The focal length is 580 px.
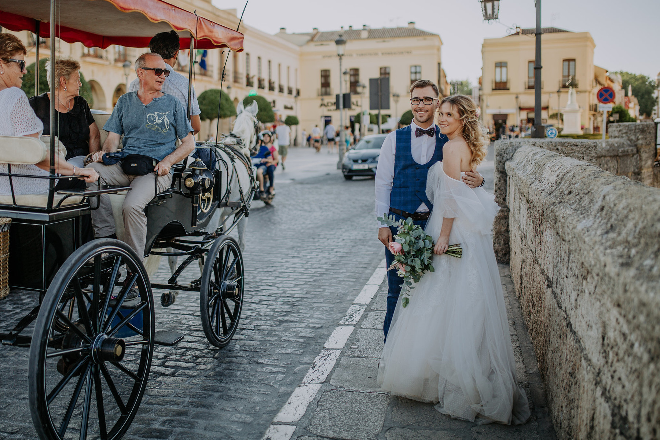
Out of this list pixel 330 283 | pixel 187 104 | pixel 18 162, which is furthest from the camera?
pixel 330 283

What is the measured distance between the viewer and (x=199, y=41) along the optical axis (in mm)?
5035

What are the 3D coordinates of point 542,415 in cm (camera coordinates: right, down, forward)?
(119, 110, 324)

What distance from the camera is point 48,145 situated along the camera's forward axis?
370 centimetres

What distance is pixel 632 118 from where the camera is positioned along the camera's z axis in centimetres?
3944

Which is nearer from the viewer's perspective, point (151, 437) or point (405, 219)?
point (151, 437)

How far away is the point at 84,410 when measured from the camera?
2.76 meters

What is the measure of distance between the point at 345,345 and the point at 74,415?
76.7 inches

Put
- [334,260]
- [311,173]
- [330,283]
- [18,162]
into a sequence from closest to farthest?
[18,162], [330,283], [334,260], [311,173]

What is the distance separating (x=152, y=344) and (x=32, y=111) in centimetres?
150

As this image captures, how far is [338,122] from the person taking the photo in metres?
65.8

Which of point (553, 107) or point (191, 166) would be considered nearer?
point (191, 166)

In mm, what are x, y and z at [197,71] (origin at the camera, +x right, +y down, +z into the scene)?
(-9624, -10799, 42031)

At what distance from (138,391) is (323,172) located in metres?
20.1

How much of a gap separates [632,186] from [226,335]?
3120 mm

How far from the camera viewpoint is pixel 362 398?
3.51 metres

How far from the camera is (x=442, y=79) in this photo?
254ft

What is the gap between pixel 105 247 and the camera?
290cm

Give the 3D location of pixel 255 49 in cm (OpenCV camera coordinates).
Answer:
(-668, -1533, 5197)

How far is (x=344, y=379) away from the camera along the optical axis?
3803 millimetres

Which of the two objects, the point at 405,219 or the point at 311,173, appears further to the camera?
the point at 311,173

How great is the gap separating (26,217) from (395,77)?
6408 cm

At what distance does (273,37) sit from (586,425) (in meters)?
56.9
